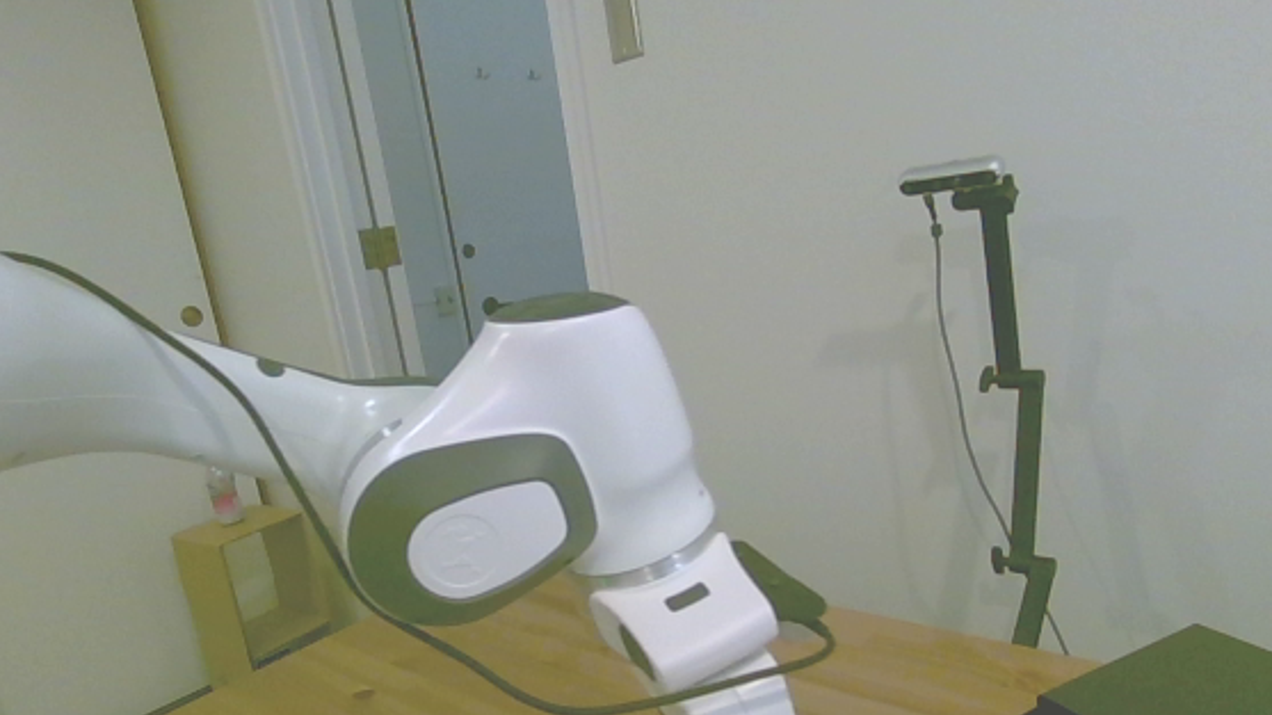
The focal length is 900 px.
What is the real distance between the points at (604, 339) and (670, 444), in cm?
6.1
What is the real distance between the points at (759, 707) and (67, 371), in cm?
33.1
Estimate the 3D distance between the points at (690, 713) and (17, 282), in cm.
33.0
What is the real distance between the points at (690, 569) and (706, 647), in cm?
4.7
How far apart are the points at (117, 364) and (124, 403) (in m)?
0.022
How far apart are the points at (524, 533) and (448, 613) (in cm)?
4.9
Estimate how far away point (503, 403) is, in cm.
40.6
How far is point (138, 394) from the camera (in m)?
0.420
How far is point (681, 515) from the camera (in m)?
0.448
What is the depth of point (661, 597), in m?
0.442
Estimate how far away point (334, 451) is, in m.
0.482
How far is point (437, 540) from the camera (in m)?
0.387
